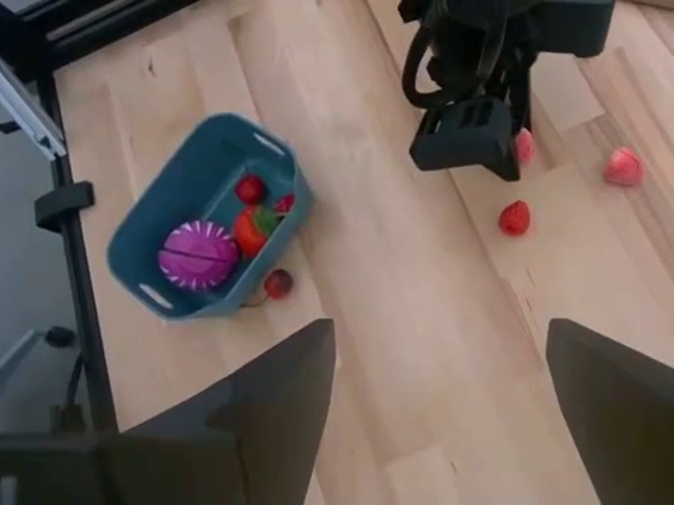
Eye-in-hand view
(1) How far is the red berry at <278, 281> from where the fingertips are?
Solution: 276 mm
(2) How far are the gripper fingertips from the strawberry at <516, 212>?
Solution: 253 mm
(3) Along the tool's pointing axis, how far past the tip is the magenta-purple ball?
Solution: 231 mm
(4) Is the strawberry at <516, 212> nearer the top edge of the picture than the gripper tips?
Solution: yes
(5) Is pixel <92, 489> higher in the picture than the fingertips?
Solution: no
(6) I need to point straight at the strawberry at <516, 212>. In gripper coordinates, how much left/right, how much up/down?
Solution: 73 mm to the right, 35 mm down
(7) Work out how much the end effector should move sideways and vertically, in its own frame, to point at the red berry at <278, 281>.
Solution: 112 mm to the left, 91 mm down
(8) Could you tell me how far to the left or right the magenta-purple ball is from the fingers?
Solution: 170 mm to the left
